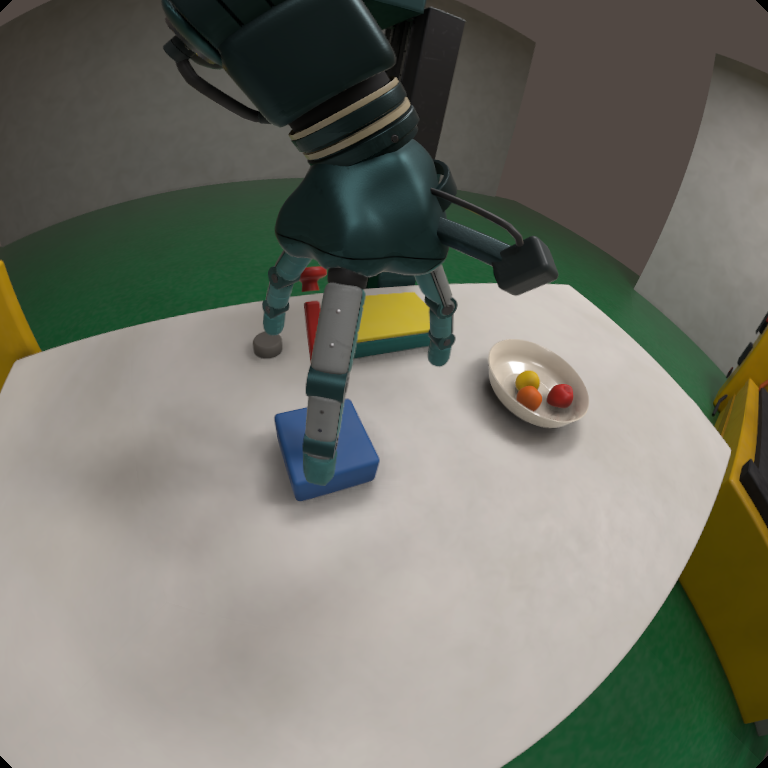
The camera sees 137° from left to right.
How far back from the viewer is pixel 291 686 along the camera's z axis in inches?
7.79

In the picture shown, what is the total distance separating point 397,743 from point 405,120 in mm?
456

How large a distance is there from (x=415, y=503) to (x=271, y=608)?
205mm

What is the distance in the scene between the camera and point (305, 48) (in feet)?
0.22

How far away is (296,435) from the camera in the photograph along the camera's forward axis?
13.80 inches

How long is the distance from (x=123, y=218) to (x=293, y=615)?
5448 mm

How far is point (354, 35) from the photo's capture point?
6.7 centimetres

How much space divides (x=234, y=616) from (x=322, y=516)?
152 mm

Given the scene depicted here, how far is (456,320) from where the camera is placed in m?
0.68

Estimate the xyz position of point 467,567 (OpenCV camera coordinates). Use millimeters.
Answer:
(94, 207, 315)

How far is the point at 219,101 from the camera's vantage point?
0.09 m

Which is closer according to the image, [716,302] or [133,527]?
[133,527]

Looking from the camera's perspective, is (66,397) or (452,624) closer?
(452,624)

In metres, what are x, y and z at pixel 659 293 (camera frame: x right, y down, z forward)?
(4.465, -1.467, 3.725)

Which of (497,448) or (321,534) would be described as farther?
(497,448)

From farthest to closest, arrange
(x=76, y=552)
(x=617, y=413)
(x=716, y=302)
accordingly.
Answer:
(x=716, y=302)
(x=617, y=413)
(x=76, y=552)

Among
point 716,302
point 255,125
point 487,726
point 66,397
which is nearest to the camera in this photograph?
point 487,726

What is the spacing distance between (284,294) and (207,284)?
227.3 cm

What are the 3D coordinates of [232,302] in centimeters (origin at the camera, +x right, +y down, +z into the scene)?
(-99.5, -53.5, 191.0)

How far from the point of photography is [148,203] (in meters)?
3.73

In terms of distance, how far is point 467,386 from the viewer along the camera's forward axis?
530 mm

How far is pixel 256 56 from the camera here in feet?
0.22

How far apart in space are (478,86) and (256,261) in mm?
7017
